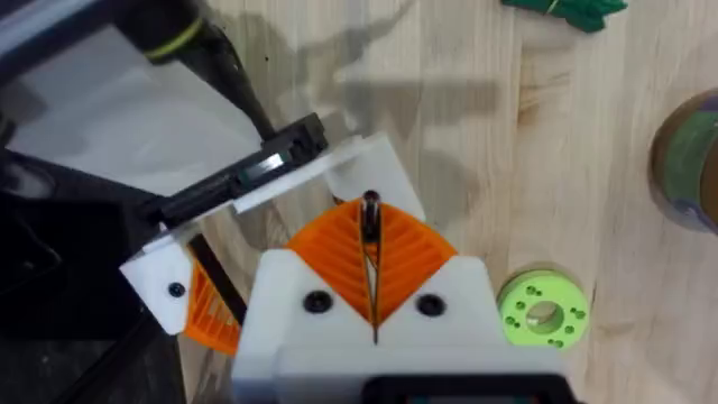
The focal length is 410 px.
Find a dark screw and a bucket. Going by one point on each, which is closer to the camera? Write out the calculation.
Dark screw: at (368, 211), depth ≈ 18.2 cm
Bucket: at (686, 157), depth ≈ 33.9 cm
Depths: 18.2 < 33.9
Answer: dark screw
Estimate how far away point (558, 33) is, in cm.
36.9
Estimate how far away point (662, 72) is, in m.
0.375
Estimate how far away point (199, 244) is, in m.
0.251
